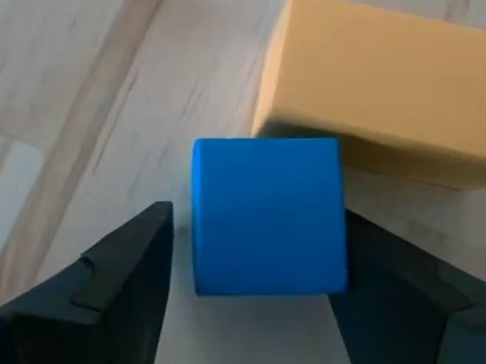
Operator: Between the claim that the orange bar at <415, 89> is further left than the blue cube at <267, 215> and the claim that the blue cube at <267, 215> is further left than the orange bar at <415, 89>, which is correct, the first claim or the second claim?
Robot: the second claim
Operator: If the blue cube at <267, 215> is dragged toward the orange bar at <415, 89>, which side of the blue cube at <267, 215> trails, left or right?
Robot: left
